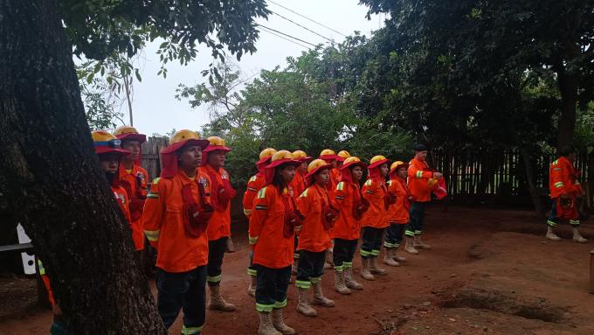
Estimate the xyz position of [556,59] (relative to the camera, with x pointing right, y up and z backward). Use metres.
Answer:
(6.16, 2.57, -10.30)

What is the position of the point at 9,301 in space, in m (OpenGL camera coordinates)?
(-3.71, -1.72, -5.59)

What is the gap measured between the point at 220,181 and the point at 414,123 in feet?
28.0

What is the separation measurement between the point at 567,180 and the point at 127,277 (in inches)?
375

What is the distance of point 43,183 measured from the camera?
6.33 feet

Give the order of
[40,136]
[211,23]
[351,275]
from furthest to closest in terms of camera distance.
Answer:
1. [351,275]
2. [211,23]
3. [40,136]

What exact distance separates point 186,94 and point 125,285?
49.5ft

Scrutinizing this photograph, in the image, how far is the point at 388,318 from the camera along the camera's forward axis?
16.7 ft

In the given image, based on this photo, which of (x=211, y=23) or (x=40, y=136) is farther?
(x=211, y=23)

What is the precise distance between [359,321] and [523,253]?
180 inches

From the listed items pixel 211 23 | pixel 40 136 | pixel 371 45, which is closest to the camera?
pixel 40 136

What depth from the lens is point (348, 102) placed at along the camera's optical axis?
1207cm

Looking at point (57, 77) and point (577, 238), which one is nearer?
point (57, 77)

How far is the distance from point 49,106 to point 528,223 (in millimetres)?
11668

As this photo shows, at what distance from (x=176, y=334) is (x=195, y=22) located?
326 cm

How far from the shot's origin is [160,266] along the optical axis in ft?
11.4

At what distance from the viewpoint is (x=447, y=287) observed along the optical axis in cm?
618

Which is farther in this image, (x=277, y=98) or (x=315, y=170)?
(x=277, y=98)

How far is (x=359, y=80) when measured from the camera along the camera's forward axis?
13.5 metres

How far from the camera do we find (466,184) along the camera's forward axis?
1522 cm

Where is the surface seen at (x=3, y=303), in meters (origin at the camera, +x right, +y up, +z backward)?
(-3.71, -1.72, -5.47)

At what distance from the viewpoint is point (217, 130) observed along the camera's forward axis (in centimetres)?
1312

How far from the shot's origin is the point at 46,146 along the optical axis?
1947mm
